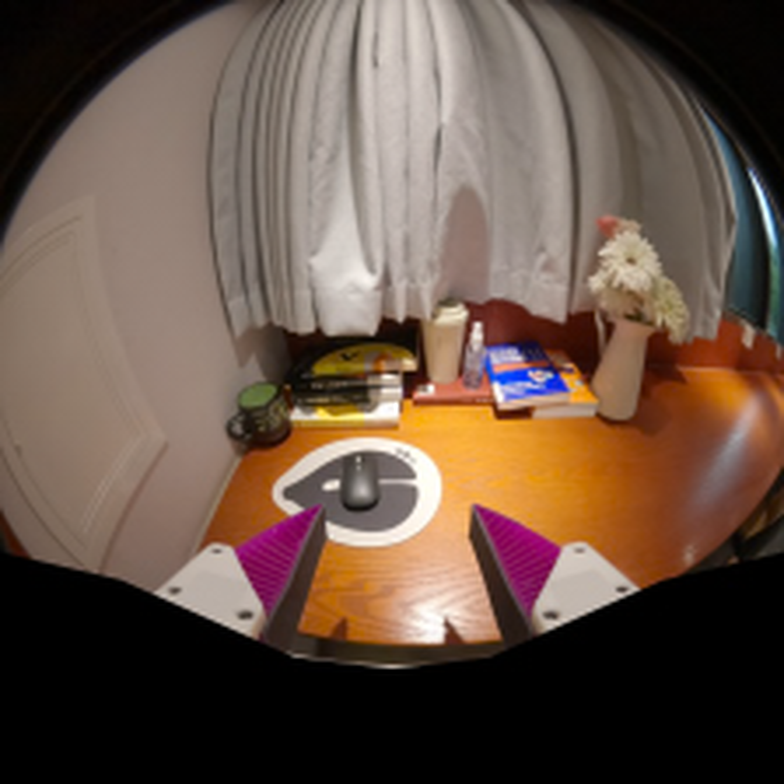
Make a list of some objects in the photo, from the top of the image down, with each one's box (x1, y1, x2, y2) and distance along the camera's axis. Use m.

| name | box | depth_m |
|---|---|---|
| white flower | [598, 231, 662, 294] | 0.336 |
| white flower | [588, 270, 644, 318] | 0.388 |
| beige tumbler | [420, 301, 469, 385] | 0.562 |
| white flower vase | [592, 318, 654, 420] | 0.477 |
| clear spray bottle | [462, 322, 486, 388] | 0.556 |
| black and yellow book | [287, 329, 420, 388] | 0.617 |
| blue book | [486, 340, 570, 410] | 0.588 |
| red book | [413, 374, 494, 406] | 0.606 |
| dark green mug | [228, 382, 290, 448] | 0.504 |
| black and white mouse pad | [273, 438, 441, 546] | 0.458 |
| black computer mouse | [340, 452, 382, 511] | 0.425 |

